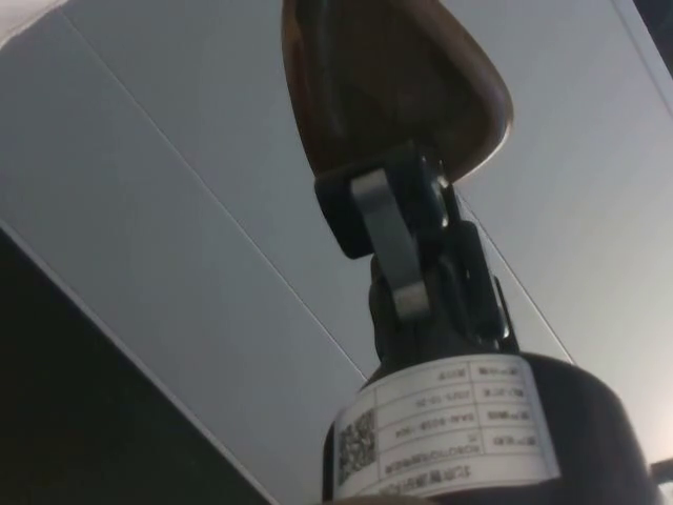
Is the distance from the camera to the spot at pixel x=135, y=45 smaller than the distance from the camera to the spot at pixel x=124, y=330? Yes
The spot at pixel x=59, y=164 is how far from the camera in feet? 4.0 feet
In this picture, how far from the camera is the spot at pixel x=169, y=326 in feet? 4.7 feet
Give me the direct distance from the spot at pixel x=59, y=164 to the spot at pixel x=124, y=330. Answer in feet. 1.3 feet
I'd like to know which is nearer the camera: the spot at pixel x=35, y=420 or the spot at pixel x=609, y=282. The spot at pixel x=609, y=282
